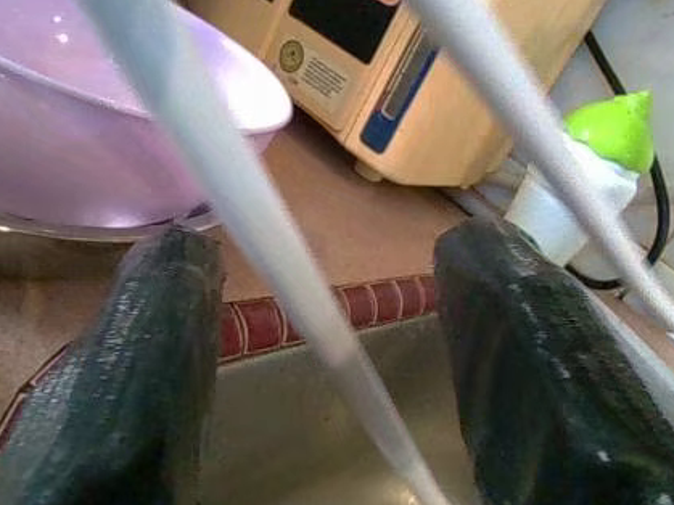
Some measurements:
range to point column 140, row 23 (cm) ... 6
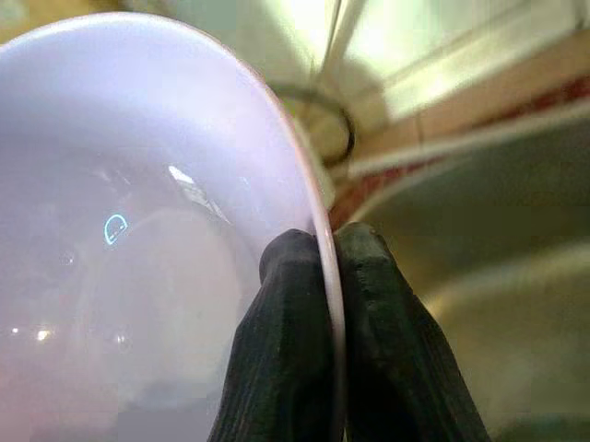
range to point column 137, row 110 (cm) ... 12
